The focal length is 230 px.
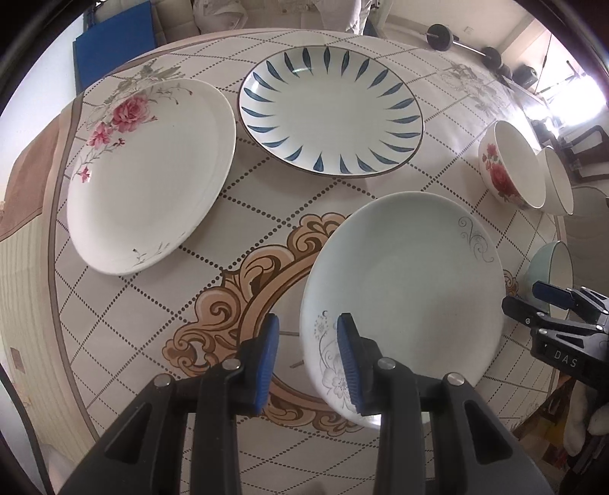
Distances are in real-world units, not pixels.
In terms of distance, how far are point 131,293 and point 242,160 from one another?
0.15 meters

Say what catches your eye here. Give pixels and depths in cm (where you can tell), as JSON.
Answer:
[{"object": "rose plate", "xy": [149, 175], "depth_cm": 17.4}, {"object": "blue-leaf plate", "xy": [331, 110], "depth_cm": 19.0}, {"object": "blue board", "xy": [113, 50]}, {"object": "patterned cloth", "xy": [247, 236], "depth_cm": 17.7}, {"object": "dumbbell", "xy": [441, 36]}]

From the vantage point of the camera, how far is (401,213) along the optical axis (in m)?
0.16

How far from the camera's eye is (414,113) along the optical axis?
0.17 metres

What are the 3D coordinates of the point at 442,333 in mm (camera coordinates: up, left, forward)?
(-66, -124, 177)

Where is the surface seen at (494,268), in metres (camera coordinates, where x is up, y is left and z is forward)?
(-0.008, -0.171, 0.161)

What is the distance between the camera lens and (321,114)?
0.19 meters

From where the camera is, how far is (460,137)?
0.20m

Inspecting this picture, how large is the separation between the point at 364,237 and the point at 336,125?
0.12 metres

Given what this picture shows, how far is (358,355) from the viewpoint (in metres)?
0.08

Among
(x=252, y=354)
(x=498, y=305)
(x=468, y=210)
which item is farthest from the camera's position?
(x=468, y=210)

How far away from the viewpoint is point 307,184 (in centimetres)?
18.3

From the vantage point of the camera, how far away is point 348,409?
121 mm

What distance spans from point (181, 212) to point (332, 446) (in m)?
0.25

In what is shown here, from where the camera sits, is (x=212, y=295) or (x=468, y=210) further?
(x=468, y=210)

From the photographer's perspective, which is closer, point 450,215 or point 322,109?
point 450,215

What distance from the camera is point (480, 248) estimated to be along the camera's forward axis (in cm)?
16.5

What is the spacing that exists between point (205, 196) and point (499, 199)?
29.2cm
